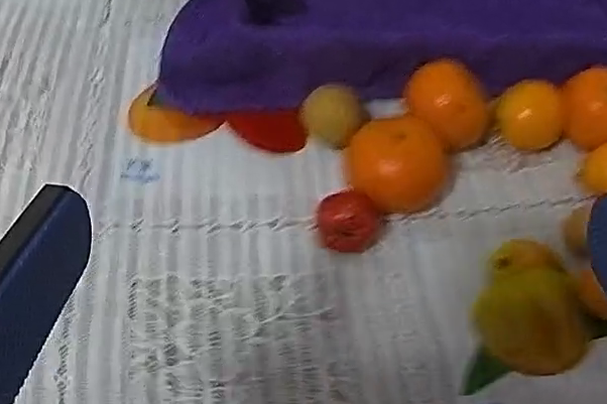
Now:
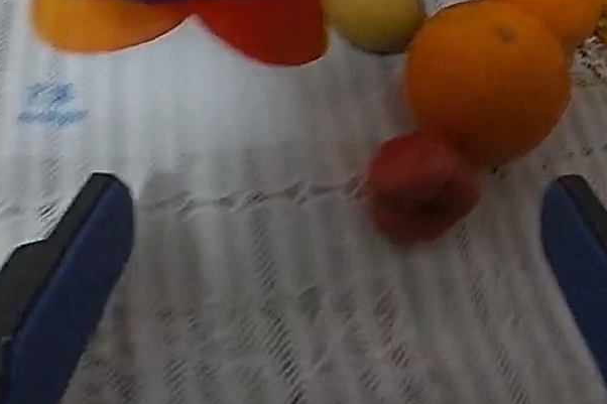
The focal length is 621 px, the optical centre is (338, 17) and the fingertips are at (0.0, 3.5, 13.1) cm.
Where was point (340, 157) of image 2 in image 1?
[306, 205]
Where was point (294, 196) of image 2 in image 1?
[275, 226]
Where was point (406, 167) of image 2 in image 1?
[331, 211]
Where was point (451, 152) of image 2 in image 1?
[362, 204]
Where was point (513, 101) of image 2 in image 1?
[399, 177]
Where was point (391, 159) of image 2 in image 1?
[327, 204]
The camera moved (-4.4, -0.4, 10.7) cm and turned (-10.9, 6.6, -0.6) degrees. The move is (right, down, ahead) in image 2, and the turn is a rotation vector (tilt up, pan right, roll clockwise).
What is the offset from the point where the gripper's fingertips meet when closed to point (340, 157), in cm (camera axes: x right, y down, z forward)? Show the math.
Match in image 1: (306, 205)
Lens distortion: small
With the camera's turn undone = (306, 205) rotated by (10.9, -6.6, 0.6) degrees = (235, 82)
Parallax in x = 235 - 340 = -105 px
Pixels from centre = 235 - 338 = -103 px
Depth = (focal length * move right - pixels from centre * move ahead) / parallax = (621 * (-4.4) - (-103) * 10.7) / (-105) = (-2732.4 - (-1102.1)) / (-105) = -1630.3 / (-105) = 15.5 cm
Right of the camera = (x - centre x) * depth / focal length = (340 - 338) * 15.5 / 621 = 0.0 cm
Down from the camera = (y - centre y) * depth / focal length = (157 - 17) * 15.5 / 621 = 3.5 cm
From the fingertips = (right, down, depth) - fingertips = (0.0, 3.5, 15.5) - (0.0, 3.5, 13.1) = (0.0, 0.0, 2.4) cm
Between the fingers? no
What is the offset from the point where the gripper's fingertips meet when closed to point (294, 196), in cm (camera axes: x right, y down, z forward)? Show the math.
Match in image 1: (275, 226)
Lens distortion: too large to triangulate
Depth by eye: about 13.7 cm
Right of the camera: about -1.0 cm
Down from the camera: about 4.1 cm
From the fingertips = (right, down, depth) - fingertips = (-1.0, 4.1, 13.7) - (0.0, 3.5, 13.1) = (-1.0, 0.6, 0.6) cm
Between the fingers? yes
